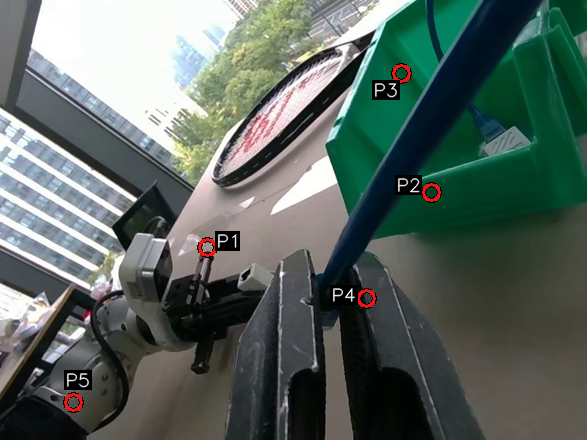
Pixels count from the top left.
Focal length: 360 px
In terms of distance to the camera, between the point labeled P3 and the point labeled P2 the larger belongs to the point labeled P3.
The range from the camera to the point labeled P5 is 27.4 cm.
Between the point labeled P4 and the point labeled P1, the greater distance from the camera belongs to the point labeled P1.
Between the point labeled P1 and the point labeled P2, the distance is 39.3 cm.
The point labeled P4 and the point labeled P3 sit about 24.4 cm from each other.
